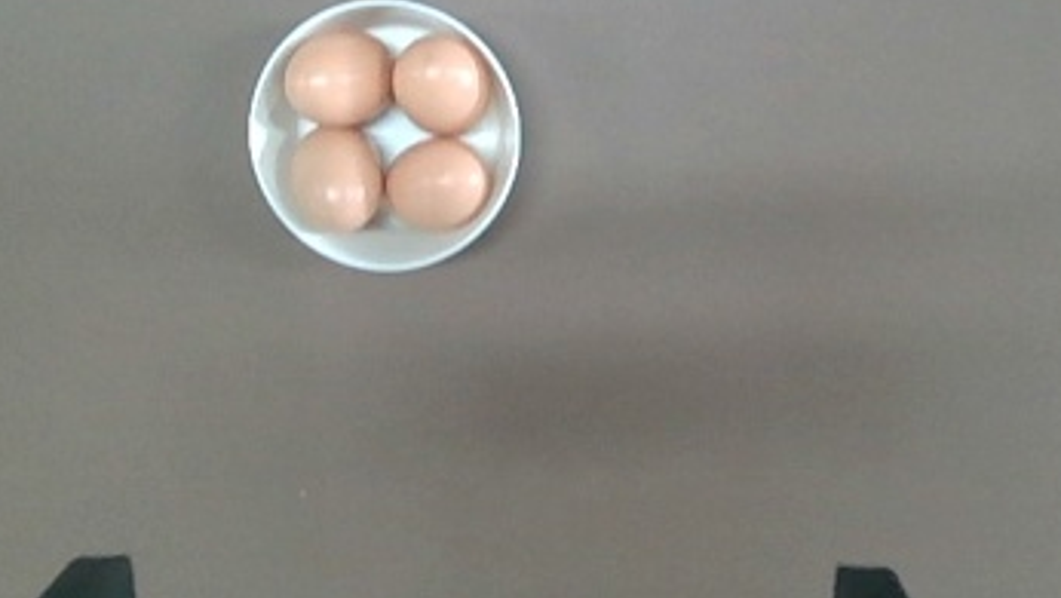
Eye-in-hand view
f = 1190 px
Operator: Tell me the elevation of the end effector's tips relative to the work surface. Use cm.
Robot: The drop is 41 cm.
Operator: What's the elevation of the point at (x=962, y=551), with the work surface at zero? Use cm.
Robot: Its height is 0 cm.
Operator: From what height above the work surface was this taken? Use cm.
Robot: It's 56 cm up.
